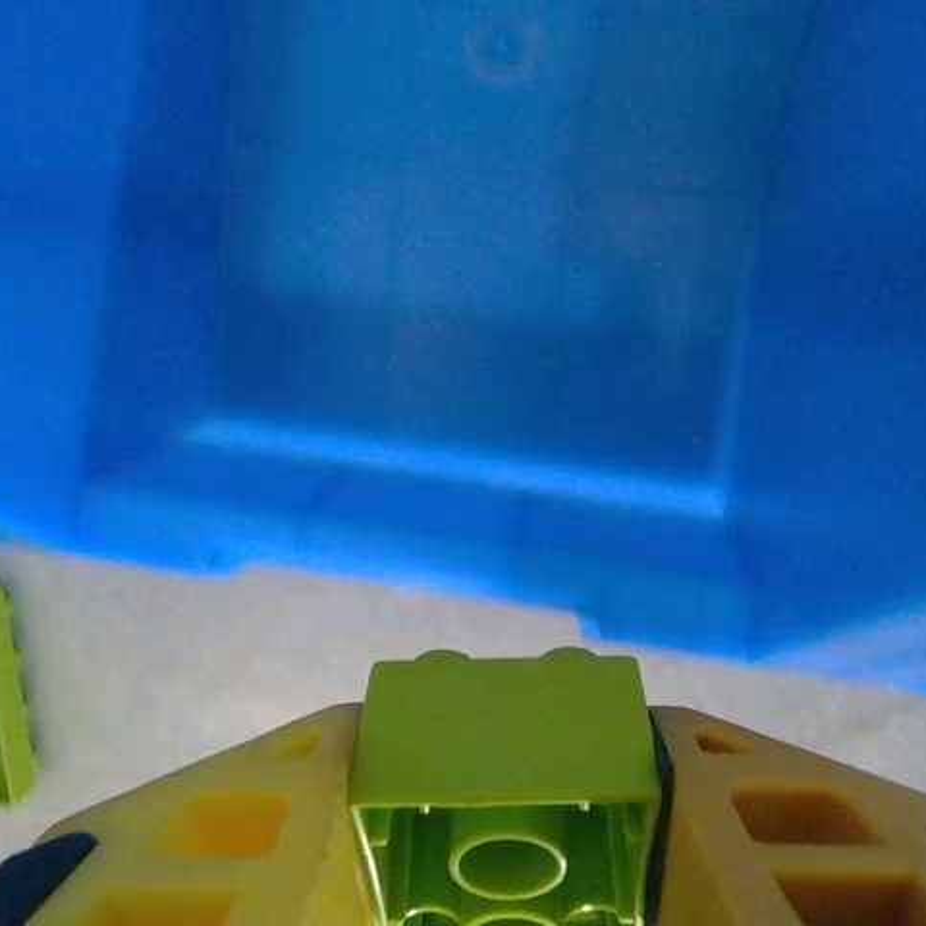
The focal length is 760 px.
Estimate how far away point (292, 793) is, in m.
0.070
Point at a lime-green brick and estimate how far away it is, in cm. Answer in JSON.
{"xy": [504, 786], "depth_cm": 7.5}
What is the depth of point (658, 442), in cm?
18.0
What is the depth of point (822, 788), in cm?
7.0
